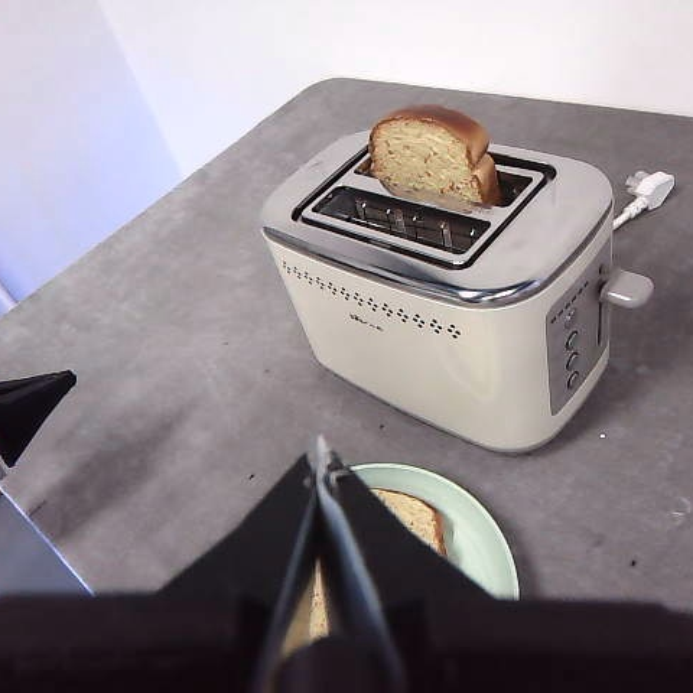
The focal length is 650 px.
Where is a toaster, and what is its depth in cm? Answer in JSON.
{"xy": [441, 318], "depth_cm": 41.6}
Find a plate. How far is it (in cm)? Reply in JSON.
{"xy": [475, 527], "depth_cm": 47.5}
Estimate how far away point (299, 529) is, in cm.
9.7
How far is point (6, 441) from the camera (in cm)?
52.3
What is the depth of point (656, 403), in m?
0.51
